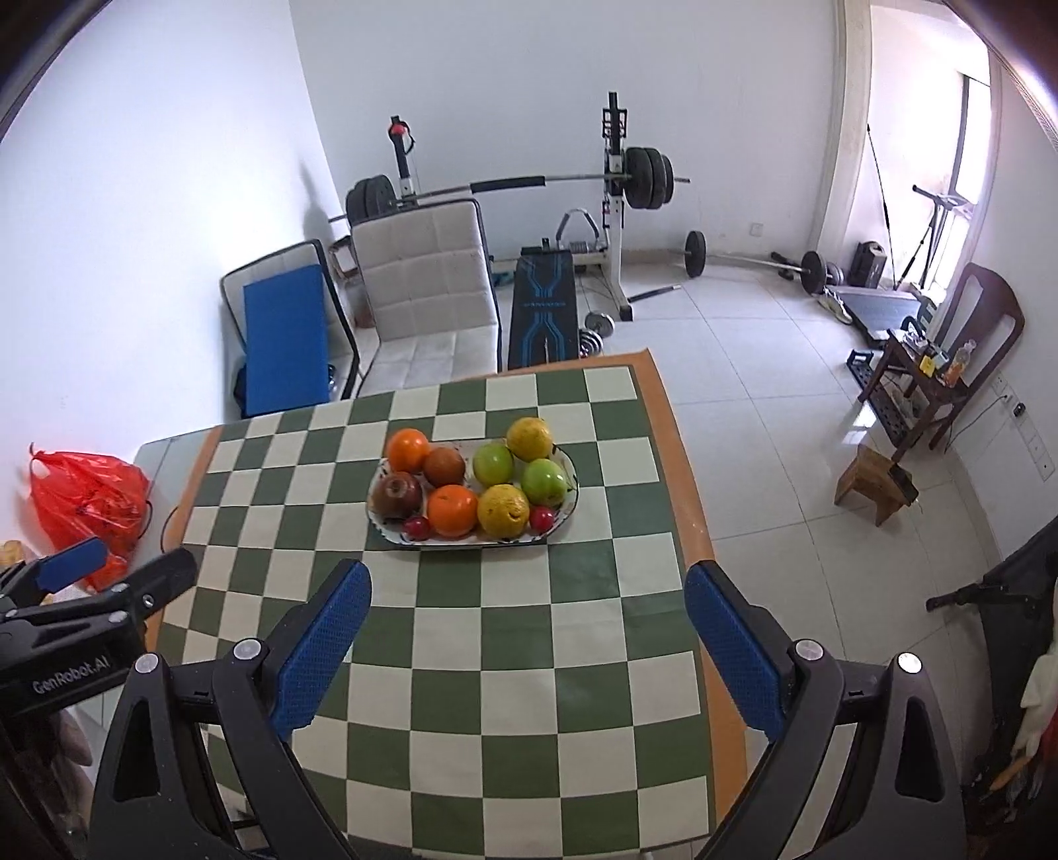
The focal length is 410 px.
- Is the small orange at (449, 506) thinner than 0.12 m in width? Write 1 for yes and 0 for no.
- 1
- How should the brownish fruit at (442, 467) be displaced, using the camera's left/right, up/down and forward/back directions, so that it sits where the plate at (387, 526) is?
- left by 0.071 m, down by 0.075 m, back by 0.009 m
